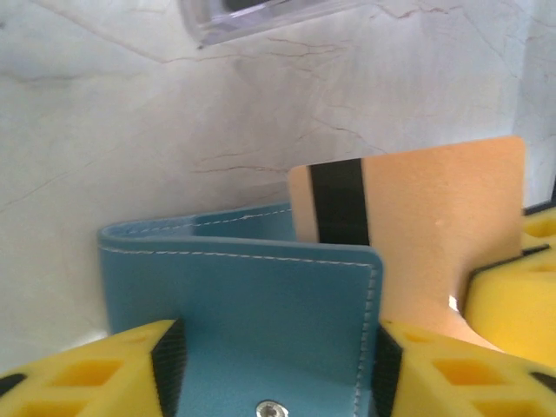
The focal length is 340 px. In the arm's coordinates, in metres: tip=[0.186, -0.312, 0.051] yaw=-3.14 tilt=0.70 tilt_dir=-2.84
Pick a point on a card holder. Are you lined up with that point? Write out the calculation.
Card holder: pixel (279, 310)
Going straight down, the gripper lands at: (276, 338)
Error right in the picture: about -0.002 m
Error up in the picture: about 0.012 m
Picture right, in the arm's axes = (cos(yaw), sin(yaw)) = (cos(-3.14), sin(-3.14)) = (-1.000, -0.002)
Picture up, in the arm's axes = (-sin(yaw), cos(yaw)) = (0.002, -1.000)
Move = error right * picture right + error up * picture up = -0.002 * (-1.000, -0.002) + 0.012 * (0.002, -1.000) = (0.002, -0.012) m
Goal = tip + move = (0.186, -0.312) + (0.002, -0.012) = (0.188, -0.324) m
Length of the move = sqrt(0.002^2 + (-0.012)^2) = 0.012 m
Lined up (within 0.02 m)? 0.012 < 0.02, so yes
